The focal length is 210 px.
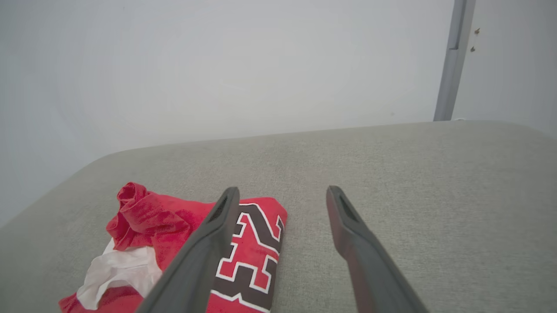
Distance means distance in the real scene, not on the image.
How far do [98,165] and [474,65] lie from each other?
103.3cm

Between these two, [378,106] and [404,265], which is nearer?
[404,265]

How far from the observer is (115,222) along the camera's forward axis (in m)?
0.238

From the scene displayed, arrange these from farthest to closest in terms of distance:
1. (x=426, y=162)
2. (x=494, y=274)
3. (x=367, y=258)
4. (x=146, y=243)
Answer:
(x=426, y=162) → (x=146, y=243) → (x=494, y=274) → (x=367, y=258)

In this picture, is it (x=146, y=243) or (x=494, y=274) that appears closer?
(x=494, y=274)

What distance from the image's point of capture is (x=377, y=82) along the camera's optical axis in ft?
1.799

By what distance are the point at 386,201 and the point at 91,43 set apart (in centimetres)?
90.3

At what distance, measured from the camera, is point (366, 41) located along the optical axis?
0.506 m

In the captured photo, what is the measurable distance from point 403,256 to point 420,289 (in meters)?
0.030

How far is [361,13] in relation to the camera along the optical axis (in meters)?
0.479

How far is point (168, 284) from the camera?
61 millimetres

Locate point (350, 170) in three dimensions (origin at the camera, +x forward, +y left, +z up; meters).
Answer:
(0.317, -0.107, -0.022)

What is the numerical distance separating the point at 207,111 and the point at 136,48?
0.267m

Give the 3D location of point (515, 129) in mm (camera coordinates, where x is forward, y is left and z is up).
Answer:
(349, -404, 44)

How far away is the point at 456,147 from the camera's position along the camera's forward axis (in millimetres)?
324

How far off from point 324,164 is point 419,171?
0.422 feet

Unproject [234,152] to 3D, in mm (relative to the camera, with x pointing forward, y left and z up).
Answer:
(435, 87, 5)

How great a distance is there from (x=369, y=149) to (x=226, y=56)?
459 millimetres

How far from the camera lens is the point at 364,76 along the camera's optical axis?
54.8 centimetres

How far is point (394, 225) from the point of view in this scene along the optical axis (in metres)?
0.230

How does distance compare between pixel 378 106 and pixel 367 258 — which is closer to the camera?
pixel 367 258

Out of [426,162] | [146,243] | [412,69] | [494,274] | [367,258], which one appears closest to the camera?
[367,258]

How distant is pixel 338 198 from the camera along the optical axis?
0.095 m
